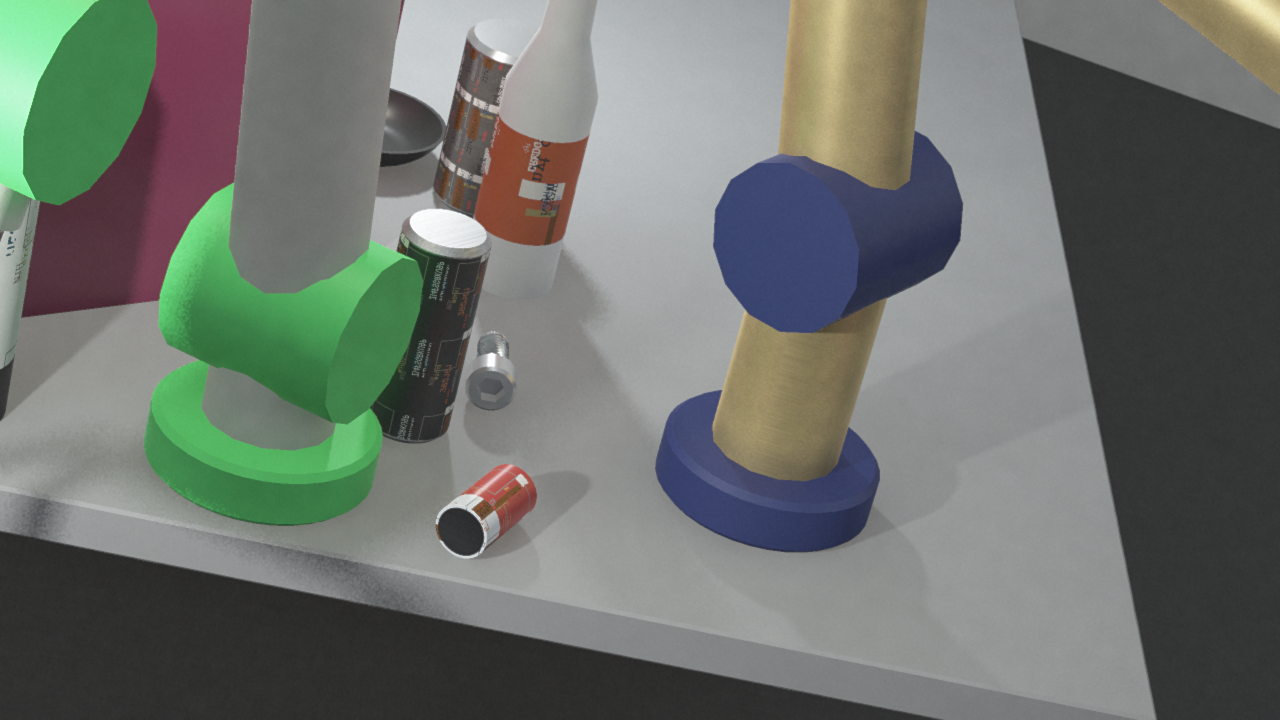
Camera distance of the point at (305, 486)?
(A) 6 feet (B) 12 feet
(A) 6 feet
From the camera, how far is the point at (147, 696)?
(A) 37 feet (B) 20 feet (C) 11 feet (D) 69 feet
(C) 11 feet
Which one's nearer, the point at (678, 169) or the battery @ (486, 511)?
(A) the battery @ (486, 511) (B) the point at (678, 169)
(A) the battery @ (486, 511)
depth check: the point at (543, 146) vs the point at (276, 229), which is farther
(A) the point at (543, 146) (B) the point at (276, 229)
(A) the point at (543, 146)
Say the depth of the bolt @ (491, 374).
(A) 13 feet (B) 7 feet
(B) 7 feet
